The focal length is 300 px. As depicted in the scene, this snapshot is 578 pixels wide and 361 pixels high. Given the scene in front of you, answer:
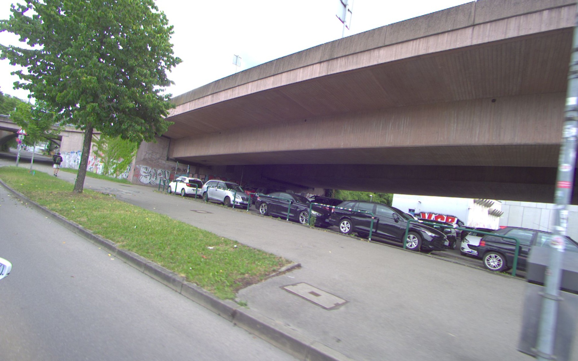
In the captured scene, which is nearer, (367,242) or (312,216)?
(367,242)

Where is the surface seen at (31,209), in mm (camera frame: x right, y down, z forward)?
(-7497, 576, 8593)

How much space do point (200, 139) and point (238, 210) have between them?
49.3ft

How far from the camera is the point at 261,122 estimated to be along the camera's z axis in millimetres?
21400

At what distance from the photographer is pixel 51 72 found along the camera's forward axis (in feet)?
32.9

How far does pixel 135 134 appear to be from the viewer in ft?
35.3

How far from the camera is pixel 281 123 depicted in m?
20.7

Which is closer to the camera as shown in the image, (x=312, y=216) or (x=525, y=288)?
(x=525, y=288)

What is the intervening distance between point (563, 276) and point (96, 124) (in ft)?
39.5

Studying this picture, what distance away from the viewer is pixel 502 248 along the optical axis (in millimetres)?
8571

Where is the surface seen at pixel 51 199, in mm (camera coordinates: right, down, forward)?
(-7647, 349, 9506)

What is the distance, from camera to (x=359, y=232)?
11777 millimetres

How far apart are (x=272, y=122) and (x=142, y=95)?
11462 millimetres

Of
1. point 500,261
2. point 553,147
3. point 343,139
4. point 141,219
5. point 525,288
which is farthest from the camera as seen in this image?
point 343,139

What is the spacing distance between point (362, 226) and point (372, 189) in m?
25.6

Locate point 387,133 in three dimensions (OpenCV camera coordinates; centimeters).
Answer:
(502, -275, 1541)

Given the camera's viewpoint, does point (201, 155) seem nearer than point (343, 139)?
No

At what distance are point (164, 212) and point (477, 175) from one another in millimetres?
21880

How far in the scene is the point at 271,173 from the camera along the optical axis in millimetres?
39754

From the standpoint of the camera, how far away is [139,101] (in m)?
10.3

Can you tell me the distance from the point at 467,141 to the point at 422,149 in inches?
78.9

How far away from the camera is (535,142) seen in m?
11.7

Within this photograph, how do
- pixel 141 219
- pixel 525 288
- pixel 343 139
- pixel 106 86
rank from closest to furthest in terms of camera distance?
1. pixel 525 288
2. pixel 141 219
3. pixel 106 86
4. pixel 343 139
